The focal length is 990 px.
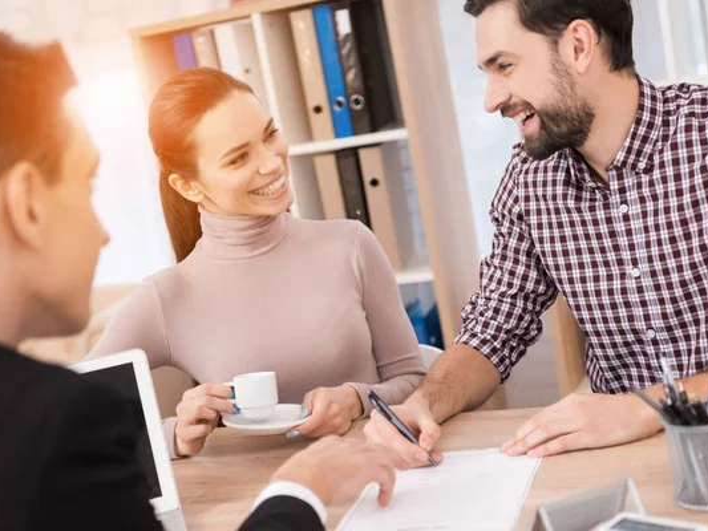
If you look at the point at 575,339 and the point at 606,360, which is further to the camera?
the point at 575,339

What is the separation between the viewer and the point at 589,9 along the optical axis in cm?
175

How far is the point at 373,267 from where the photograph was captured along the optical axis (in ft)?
6.28

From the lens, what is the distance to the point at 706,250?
5.43 feet

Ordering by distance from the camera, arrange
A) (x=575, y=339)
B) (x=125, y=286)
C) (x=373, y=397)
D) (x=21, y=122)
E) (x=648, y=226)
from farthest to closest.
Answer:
(x=125, y=286), (x=575, y=339), (x=648, y=226), (x=373, y=397), (x=21, y=122)

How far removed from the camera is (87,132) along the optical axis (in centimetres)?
87

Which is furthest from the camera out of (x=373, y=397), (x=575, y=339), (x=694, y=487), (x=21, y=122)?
(x=575, y=339)

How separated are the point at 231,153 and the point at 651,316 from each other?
810mm

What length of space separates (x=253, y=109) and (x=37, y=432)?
121 cm

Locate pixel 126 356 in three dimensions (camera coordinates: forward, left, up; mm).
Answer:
(1385, 315, -126)

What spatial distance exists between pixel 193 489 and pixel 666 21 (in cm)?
159

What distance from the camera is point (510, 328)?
182 centimetres

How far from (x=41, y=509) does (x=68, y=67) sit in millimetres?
377

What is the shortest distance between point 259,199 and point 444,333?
1.04 metres

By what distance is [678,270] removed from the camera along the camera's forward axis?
1677 mm

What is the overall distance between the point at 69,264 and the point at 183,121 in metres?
1.06

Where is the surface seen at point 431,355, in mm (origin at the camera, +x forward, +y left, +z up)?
(2124, -165, -192)

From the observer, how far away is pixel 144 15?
3278 millimetres

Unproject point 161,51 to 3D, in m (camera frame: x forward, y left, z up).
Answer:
(2.87, 0.56, 0.62)

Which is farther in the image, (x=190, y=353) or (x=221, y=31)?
(x=221, y=31)

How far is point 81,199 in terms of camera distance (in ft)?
2.80

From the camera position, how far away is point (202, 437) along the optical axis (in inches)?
63.5

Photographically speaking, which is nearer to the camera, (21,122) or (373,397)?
(21,122)
